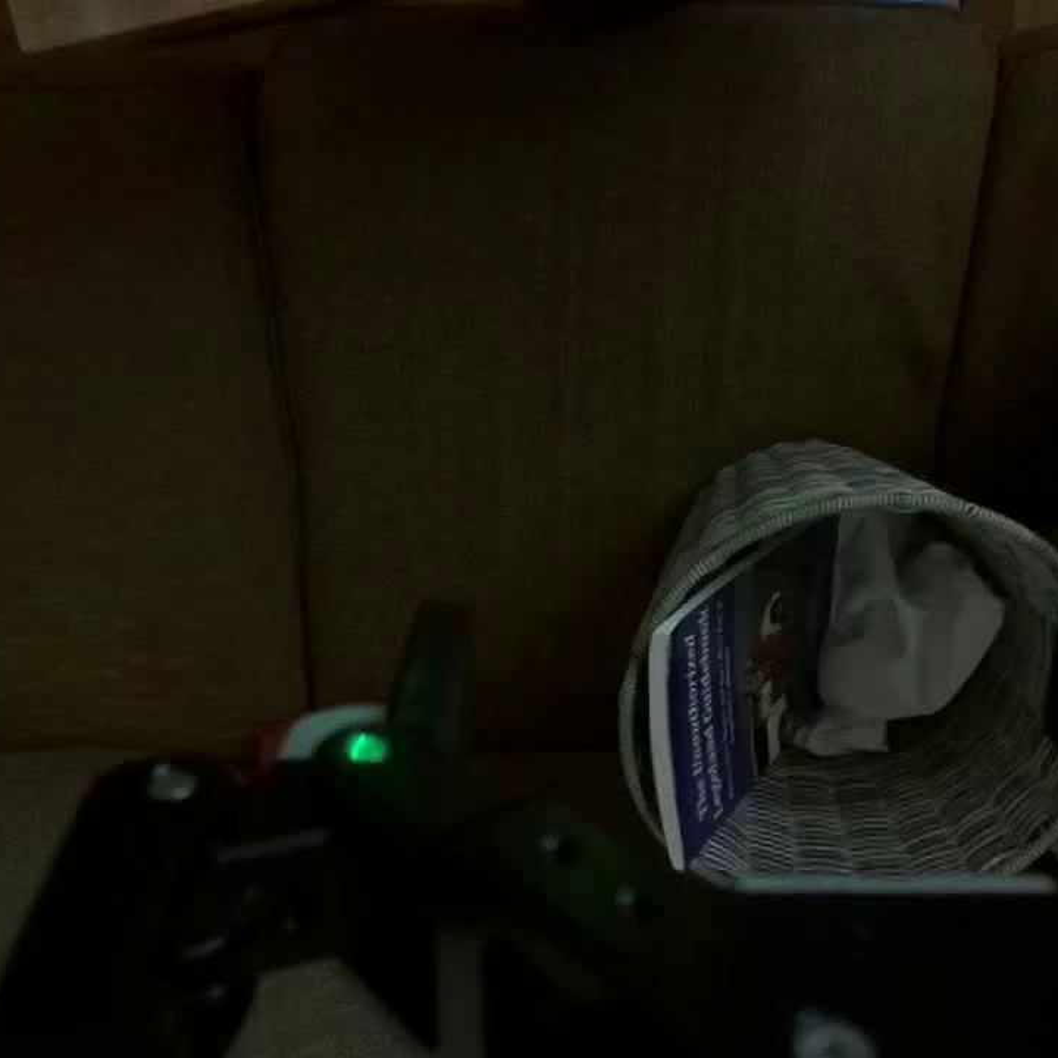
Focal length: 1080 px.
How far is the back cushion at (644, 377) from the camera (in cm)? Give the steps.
Actual span ≈ 51.4 cm
Edge pixels: (289, 382), (944, 373)
Span in the image = sqrt((944 - 289)^2 + (382 - 373)^2) = 655 px
Distance = focal length * actual span / span in the image = 1080 * 51.4 / 655 = 84.8 cm
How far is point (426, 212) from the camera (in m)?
0.819
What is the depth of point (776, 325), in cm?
80.9
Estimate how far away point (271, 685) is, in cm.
96.0
